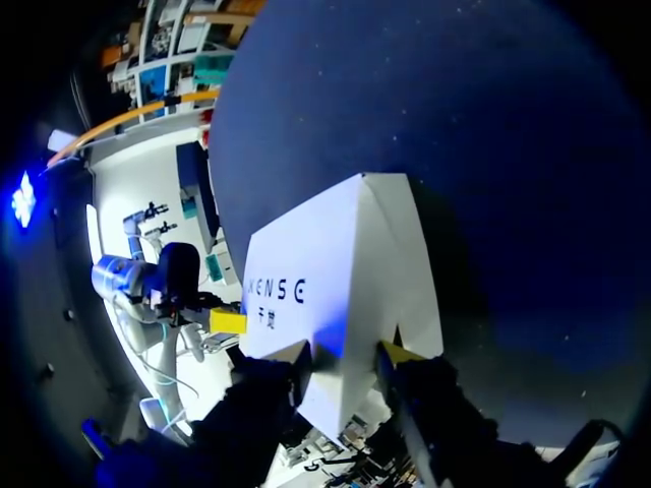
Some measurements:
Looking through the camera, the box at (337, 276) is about 0.103 metres away.
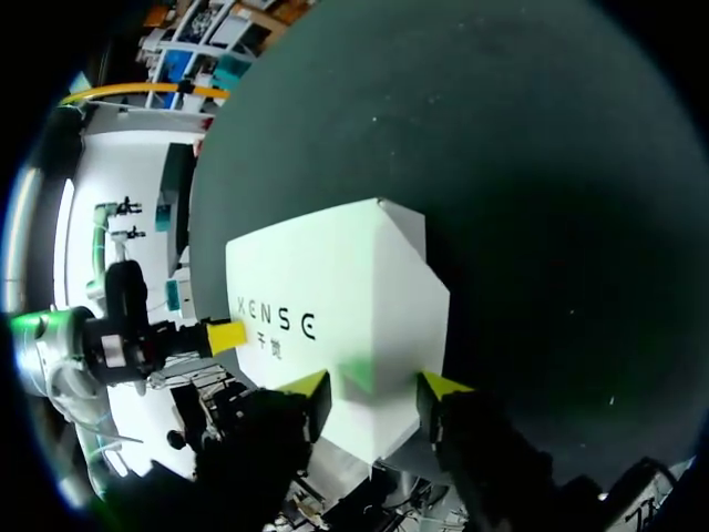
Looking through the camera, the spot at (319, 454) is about 1.643 metres away.
